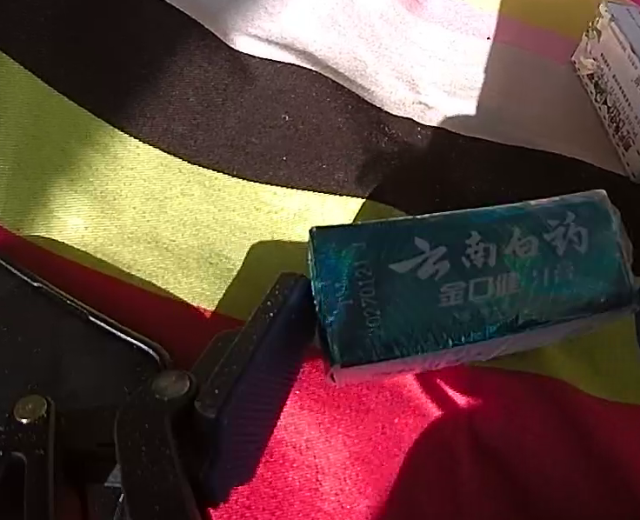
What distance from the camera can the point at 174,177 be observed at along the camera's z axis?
14.7cm

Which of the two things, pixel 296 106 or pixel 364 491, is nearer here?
pixel 364 491

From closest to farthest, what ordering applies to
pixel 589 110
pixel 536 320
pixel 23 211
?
pixel 536 320 < pixel 23 211 < pixel 589 110

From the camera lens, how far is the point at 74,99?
0.468 ft

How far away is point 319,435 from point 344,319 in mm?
30

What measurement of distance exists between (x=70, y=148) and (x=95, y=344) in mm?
56

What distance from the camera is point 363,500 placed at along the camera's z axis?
0.112 metres

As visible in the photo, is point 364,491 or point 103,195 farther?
point 103,195

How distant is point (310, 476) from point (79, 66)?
0.413 ft

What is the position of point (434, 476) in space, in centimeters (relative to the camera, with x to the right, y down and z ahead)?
(2.3, 5.0, 11.4)

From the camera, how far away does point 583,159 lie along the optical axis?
16.9cm

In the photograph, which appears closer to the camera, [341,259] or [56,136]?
[341,259]

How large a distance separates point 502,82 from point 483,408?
0.407ft

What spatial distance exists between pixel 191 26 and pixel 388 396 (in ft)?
0.401

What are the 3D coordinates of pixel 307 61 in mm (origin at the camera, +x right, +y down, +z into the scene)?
(-6, -65, 170)

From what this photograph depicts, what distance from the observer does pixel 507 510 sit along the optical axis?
0.109 m

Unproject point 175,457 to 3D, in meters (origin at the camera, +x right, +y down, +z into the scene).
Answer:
(-0.022, 0.029, 0.073)

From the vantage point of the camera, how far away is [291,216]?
0.474 ft

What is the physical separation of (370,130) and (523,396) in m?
0.087

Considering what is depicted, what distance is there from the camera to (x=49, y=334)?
12.3 centimetres

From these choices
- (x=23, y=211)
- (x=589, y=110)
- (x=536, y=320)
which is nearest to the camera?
(x=536, y=320)

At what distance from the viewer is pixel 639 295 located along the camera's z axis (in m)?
0.096

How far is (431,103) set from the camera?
0.170m
